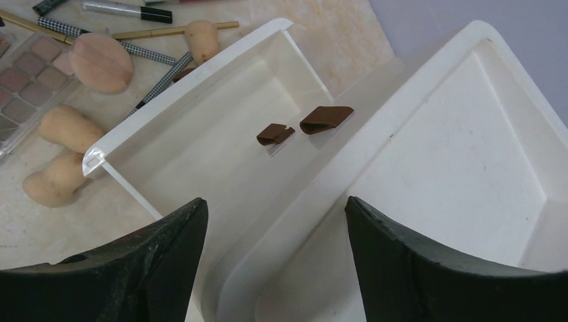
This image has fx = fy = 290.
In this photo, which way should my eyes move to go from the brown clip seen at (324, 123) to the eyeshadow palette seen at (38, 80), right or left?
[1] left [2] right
1

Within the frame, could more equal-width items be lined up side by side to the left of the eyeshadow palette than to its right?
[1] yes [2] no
2

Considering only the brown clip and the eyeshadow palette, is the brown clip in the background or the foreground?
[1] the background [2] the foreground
2

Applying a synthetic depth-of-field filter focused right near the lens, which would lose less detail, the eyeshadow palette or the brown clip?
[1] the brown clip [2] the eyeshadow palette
1

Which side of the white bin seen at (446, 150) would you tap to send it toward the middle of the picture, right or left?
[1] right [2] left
1

